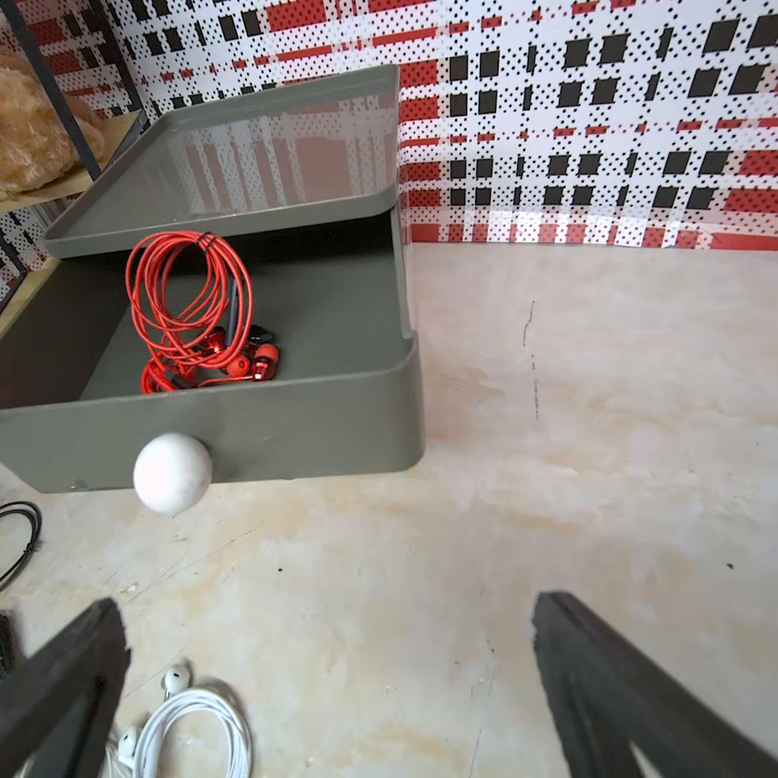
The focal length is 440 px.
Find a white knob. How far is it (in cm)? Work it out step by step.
Position in the image: (173, 475)
Edge pixels: (140, 452), (203, 494)
Apparent size = √((203 - 140)² + (494 - 452)²) = 76 px
Real size ≈ 2.8 cm
Distance from the camera = focal length · real size / apparent size = 440 · 2.8 / 76 = 16.2 cm
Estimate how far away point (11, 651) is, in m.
0.316
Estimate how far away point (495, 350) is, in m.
0.418
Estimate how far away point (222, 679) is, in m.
0.281
